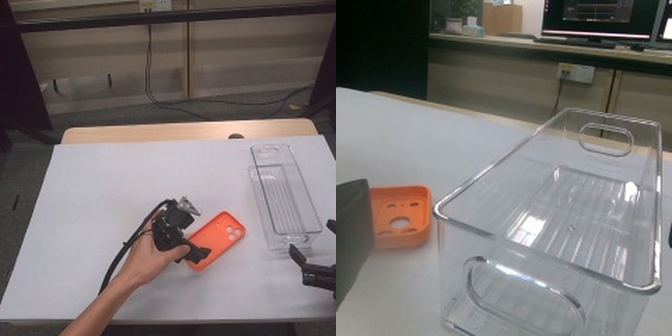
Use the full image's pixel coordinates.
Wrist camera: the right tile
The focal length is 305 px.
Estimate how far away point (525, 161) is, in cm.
25.2
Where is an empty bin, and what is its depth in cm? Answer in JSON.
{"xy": [561, 210], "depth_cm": 28.4}
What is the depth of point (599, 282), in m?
0.11
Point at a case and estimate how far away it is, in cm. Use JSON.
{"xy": [400, 210], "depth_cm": 26.7}
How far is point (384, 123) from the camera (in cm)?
47.4
